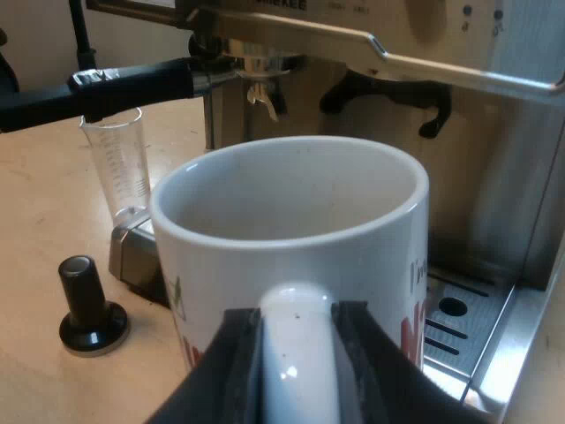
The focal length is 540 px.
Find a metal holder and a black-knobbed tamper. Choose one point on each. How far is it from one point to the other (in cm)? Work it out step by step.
Metal holder: pixel (256, 66), depth ≈ 35.0 cm
Black-knobbed tamper: pixel (87, 304), depth ≈ 39.1 cm
Offset in the image plane ≈ 20.2 cm
Depth offset = 39.1 − 35.0 = 4.1 cm
Distance = √(offset in the image plane² + depth offset²) = √(20.2² + 4.1²) = 20.6 cm
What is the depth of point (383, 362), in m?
0.08
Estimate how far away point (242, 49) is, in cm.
32.6
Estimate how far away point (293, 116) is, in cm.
39.4
